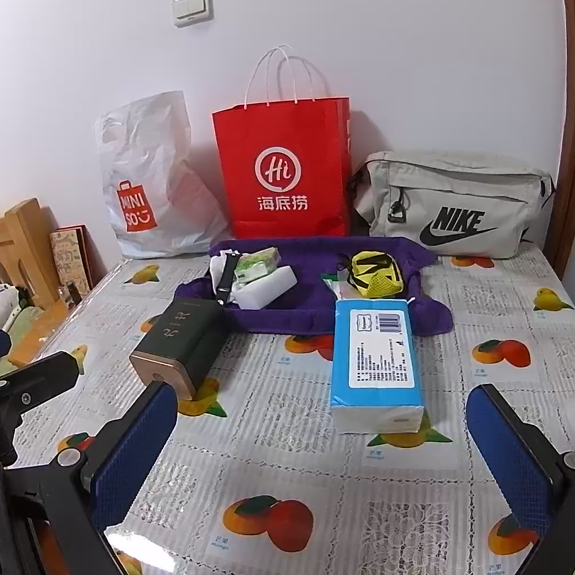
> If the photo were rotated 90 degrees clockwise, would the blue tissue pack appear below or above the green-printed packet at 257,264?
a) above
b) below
b) below
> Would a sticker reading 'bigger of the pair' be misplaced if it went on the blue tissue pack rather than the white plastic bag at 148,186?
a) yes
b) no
a) yes
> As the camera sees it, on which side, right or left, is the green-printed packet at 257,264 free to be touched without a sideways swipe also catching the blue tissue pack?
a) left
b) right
a) left
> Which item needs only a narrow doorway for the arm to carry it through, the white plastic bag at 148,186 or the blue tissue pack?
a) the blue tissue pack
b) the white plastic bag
a) the blue tissue pack
